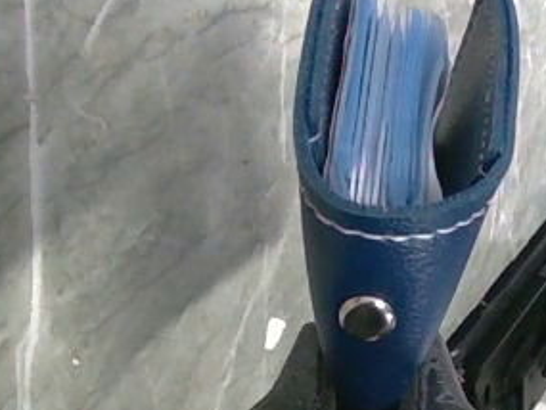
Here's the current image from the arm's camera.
viewer distance to pixel <100, 29>: 17.9 centimetres
farther from camera (pixel <79, 205> vs pixel <353, 405>): pixel <79, 205>
depth at pixel <181, 336>: 21.2 centimetres
